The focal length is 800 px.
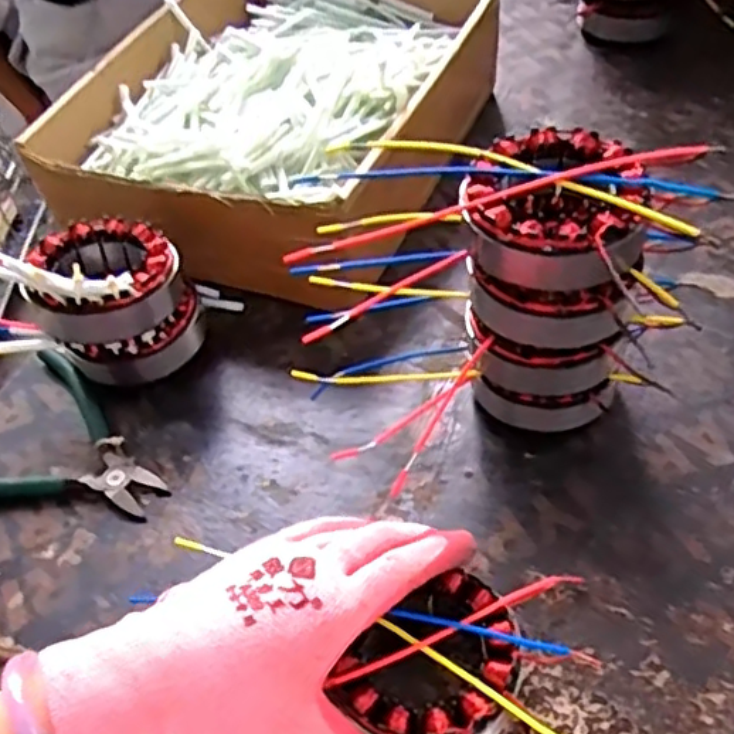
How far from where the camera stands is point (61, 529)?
45.3 centimetres

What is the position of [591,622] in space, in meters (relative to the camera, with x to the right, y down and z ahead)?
(0.111, 0.127, 0.379)

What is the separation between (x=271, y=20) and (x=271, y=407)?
37.0 cm

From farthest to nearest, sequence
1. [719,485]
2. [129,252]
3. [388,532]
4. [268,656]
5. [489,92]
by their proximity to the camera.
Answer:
[489,92]
[129,252]
[719,485]
[388,532]
[268,656]

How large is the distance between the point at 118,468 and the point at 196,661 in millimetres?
195

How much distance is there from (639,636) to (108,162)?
457 millimetres

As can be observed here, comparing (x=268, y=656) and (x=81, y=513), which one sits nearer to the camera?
(x=268, y=656)

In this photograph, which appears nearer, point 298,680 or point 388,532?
point 298,680

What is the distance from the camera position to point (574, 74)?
72.0cm

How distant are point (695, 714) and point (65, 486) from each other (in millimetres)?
355

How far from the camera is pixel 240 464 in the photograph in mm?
470

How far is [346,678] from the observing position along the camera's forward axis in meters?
0.338

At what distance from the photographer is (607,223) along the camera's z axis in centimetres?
35.0

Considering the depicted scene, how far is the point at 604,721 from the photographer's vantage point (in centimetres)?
34.6

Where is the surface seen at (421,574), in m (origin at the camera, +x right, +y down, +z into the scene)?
(0.024, 0.090, 0.339)

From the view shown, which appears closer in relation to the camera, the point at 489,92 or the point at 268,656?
the point at 268,656

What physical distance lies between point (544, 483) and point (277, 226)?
22.1 cm

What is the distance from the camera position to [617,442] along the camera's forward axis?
449mm

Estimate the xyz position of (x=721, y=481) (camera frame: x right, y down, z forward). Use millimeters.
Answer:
(196, 63, 425)

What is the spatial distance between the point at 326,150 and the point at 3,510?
292 millimetres

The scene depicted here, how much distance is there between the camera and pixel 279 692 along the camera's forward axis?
0.991 ft

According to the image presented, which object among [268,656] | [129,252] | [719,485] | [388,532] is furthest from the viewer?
[129,252]

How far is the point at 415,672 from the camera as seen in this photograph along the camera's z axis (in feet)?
1.227
